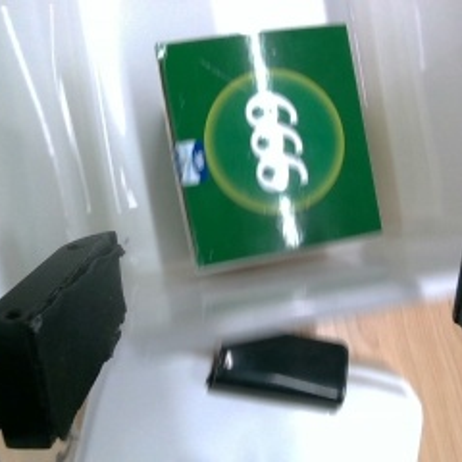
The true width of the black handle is 3.5cm.
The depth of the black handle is 20.7cm.
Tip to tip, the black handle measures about 6.9cm.
